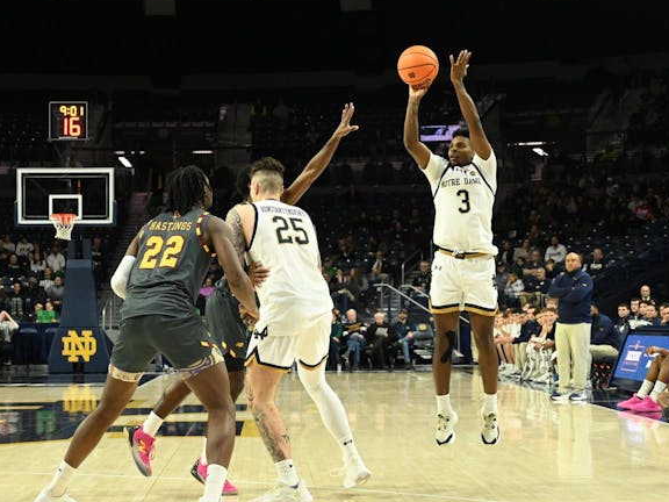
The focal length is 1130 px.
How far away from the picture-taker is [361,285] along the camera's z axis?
2789 centimetres

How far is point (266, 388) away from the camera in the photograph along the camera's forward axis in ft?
22.5

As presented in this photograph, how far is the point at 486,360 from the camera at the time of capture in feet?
27.7

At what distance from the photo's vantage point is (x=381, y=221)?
105ft

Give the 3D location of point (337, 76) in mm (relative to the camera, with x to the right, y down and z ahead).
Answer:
(85, -5711, 37265)

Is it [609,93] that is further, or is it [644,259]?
[609,93]

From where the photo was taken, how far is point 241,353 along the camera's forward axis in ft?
25.7

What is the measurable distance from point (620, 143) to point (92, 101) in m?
16.3

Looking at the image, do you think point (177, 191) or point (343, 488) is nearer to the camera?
point (177, 191)

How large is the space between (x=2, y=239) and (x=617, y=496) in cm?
2517

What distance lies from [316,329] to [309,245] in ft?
1.69

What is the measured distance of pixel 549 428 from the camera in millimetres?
11406

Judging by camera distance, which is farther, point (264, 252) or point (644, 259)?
point (644, 259)

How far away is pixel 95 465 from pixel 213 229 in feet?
10.6

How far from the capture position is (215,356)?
6.08 metres

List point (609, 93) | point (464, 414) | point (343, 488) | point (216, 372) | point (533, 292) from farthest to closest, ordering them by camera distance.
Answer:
point (609, 93) → point (533, 292) → point (464, 414) → point (343, 488) → point (216, 372)

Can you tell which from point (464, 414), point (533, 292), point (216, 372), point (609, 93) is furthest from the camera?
point (609, 93)

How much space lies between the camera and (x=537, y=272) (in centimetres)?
2564

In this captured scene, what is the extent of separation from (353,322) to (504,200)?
1053 cm

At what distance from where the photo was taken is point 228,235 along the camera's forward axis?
6118mm

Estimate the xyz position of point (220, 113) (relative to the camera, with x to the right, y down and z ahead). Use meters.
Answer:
(-3.69, -4.43, 36.47)

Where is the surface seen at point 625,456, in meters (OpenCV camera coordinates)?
(2.31, 1.63, 9.17)

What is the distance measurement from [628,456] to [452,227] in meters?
2.43
